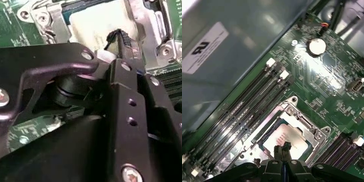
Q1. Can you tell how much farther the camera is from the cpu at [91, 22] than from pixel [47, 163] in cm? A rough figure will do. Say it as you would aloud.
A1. ten centimetres

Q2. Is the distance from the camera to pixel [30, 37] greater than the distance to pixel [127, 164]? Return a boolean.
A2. true

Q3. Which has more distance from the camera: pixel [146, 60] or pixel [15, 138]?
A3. pixel [15, 138]

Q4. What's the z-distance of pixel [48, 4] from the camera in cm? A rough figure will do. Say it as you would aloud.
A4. sixteen centimetres

